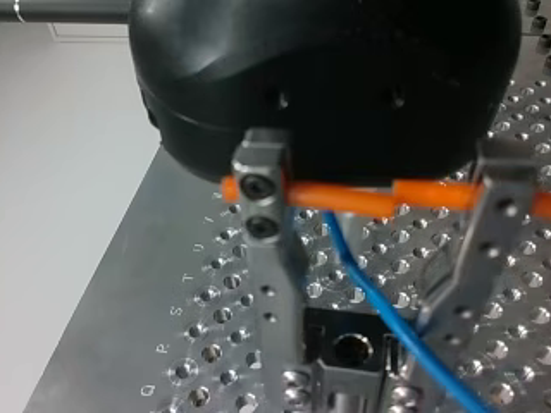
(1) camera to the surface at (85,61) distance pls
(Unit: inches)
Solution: I'd estimate 71.4 inches.
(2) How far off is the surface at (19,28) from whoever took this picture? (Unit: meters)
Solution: Close to 2.005 meters.
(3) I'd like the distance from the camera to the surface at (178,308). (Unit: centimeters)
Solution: I'd estimate 24.7 centimeters.
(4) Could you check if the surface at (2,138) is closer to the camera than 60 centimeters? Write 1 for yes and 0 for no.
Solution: 0
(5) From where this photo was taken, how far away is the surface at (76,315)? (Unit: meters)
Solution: I'd estimate 0.250 meters.
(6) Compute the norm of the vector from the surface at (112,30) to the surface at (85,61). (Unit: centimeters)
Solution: They're about 14.8 centimeters apart.
